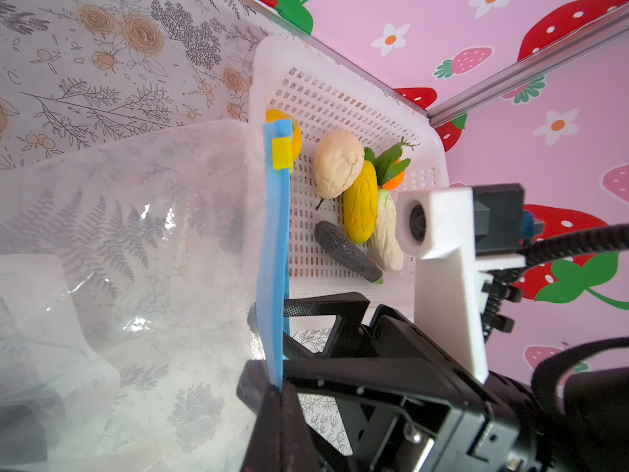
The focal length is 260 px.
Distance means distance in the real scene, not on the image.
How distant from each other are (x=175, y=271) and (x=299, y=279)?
16.6 centimetres

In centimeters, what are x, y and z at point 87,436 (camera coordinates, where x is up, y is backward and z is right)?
(-16.3, -19.8, -19.8)

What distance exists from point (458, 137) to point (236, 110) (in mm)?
580

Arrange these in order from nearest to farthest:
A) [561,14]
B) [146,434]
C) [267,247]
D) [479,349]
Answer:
[267,247], [479,349], [146,434], [561,14]

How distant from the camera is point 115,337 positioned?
22.2cm

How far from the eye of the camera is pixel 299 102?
1.094 ft

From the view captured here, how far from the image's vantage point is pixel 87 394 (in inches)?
7.98

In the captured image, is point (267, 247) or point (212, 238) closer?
point (267, 247)

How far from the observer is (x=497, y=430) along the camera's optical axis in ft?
0.338

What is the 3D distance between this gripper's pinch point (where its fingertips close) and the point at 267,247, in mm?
52

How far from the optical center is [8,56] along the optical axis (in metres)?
0.201

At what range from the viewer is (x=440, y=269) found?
0.139m

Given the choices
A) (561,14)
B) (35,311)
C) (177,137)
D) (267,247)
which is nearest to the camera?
(267,247)

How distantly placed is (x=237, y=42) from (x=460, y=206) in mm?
371

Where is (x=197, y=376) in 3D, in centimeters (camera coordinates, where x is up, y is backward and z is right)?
(-14.1, -26.5, -12.7)

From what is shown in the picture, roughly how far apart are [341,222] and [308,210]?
0.068 metres

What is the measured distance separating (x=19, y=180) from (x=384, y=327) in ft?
1.004

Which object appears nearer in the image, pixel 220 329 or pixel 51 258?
pixel 51 258

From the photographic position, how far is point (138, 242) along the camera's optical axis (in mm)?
246

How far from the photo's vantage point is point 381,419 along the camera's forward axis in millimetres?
111

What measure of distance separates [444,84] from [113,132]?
66.1 centimetres

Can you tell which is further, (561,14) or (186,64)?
(561,14)

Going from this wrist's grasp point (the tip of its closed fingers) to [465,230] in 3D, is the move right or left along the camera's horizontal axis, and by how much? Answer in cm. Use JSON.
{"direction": "right", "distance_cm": 7.8}

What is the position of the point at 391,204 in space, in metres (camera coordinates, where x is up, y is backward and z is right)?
(0.046, -0.454, 0.122)

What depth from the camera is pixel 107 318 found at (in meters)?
0.220

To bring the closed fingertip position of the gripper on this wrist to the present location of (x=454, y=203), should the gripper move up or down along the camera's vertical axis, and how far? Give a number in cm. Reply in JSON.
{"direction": "up", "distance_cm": 6.8}

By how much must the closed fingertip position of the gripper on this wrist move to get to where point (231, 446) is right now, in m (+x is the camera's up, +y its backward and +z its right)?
(-0.167, -0.188, -0.081)
